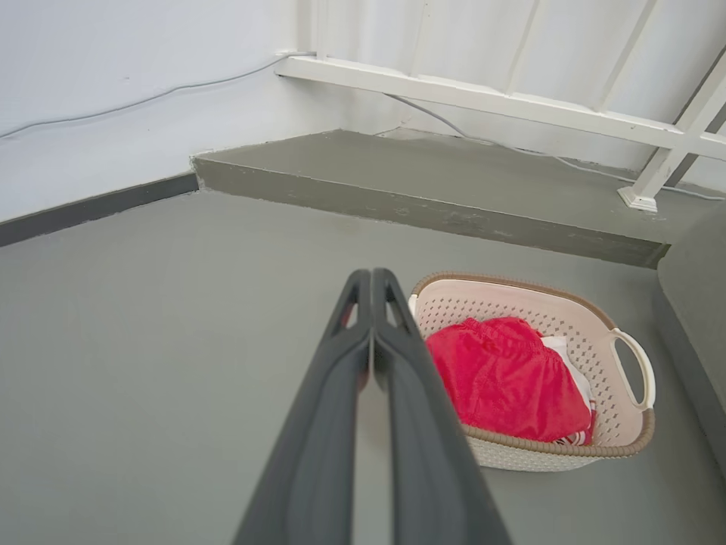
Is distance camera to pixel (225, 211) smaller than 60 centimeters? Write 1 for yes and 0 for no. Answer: 0
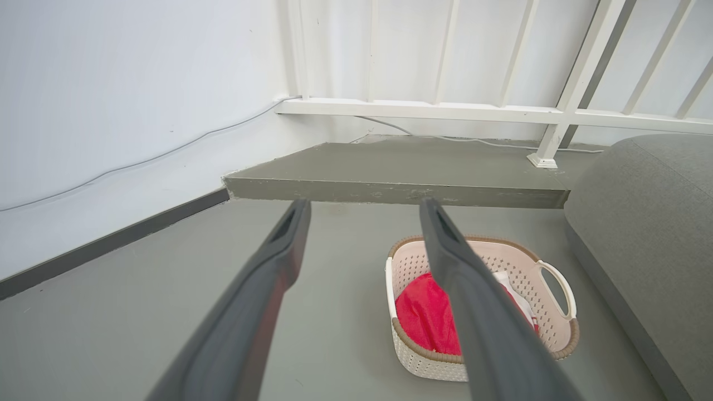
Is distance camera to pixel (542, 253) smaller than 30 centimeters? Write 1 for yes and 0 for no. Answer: 0
